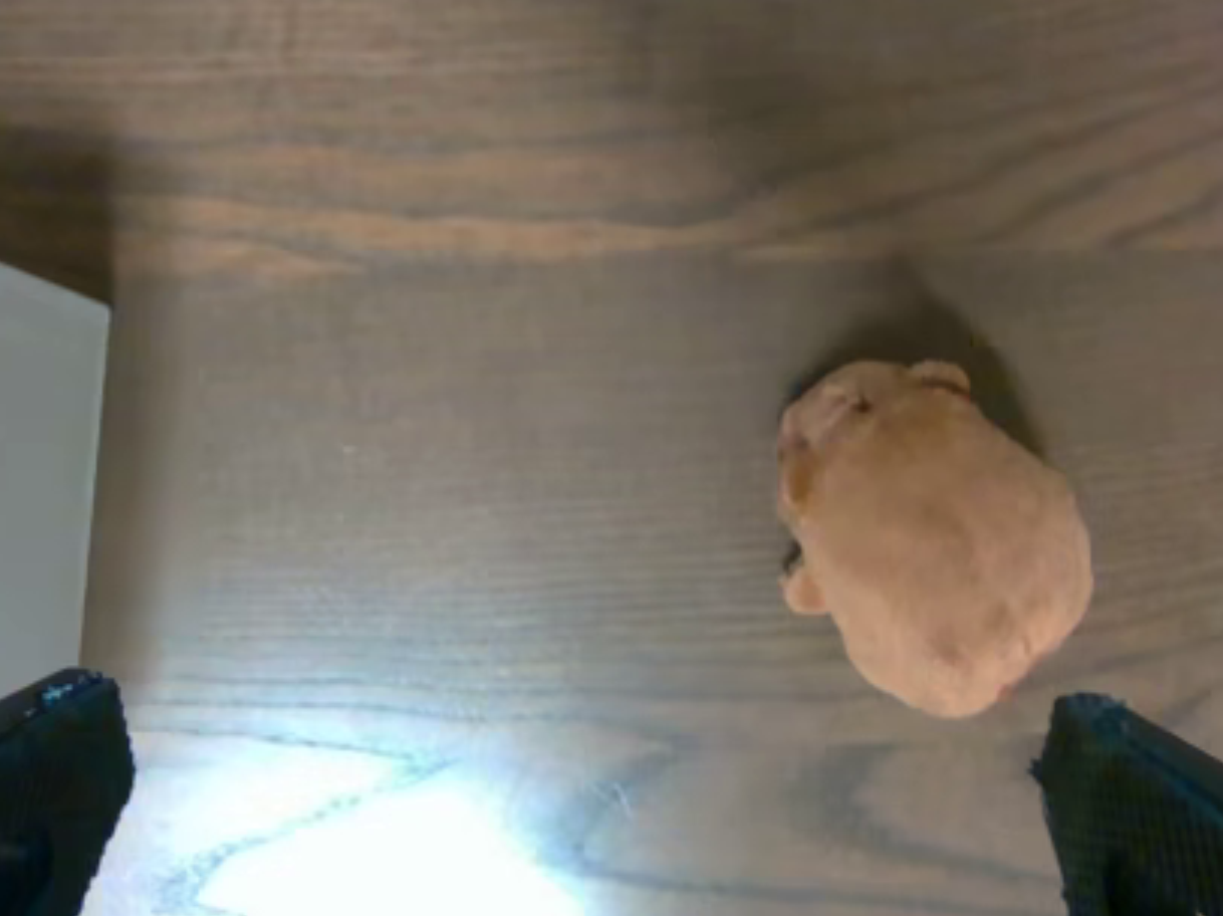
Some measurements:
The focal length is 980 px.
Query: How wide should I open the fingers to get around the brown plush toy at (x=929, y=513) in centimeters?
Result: 10.5 centimetres
